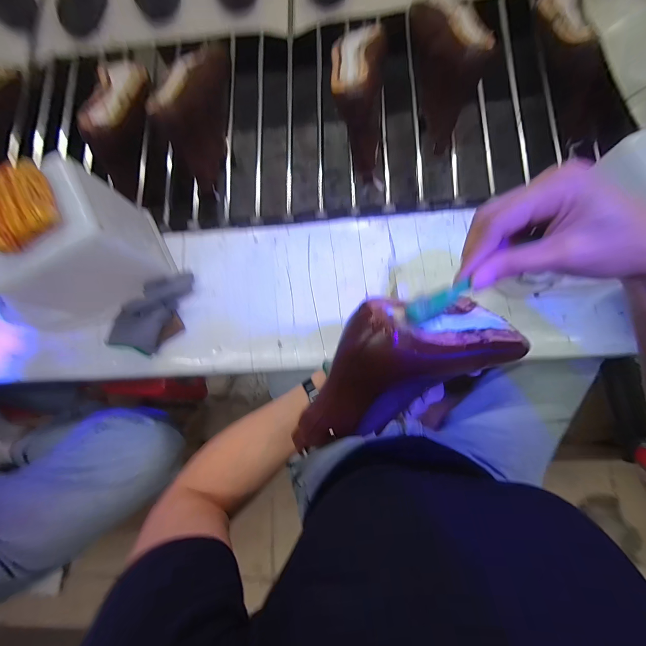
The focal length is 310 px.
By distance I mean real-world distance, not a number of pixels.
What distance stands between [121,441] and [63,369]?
149mm

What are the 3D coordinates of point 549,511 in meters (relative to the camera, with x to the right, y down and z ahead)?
(0.176, 0.146, 0.238)

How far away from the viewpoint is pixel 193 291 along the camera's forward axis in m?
0.491

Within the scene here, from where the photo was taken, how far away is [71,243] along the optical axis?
36.2 centimetres

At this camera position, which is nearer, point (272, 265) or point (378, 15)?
point (272, 265)

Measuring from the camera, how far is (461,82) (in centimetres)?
48.1

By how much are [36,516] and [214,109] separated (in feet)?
2.473

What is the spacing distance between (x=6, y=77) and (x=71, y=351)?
613 mm

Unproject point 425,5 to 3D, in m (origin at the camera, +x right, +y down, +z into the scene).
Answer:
(0.174, -0.539, 0.520)

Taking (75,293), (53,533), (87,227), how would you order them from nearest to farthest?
1. (87,227)
2. (75,293)
3. (53,533)

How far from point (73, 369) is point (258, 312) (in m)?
0.316

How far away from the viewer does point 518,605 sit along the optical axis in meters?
0.227

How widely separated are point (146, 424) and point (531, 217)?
2.004ft

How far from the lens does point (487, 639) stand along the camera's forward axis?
0.228 metres

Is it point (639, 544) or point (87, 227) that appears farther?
point (639, 544)

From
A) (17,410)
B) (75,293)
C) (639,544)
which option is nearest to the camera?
(75,293)

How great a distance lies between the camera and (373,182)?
54.0cm

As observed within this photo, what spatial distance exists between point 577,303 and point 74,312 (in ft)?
2.365

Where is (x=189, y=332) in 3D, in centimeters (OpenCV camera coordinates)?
(-21.1, 1.5, 48.5)

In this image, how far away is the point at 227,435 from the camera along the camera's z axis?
0.316m

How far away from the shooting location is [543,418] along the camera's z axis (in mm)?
489

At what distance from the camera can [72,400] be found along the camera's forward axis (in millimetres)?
834

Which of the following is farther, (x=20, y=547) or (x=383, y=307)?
(x=20, y=547)
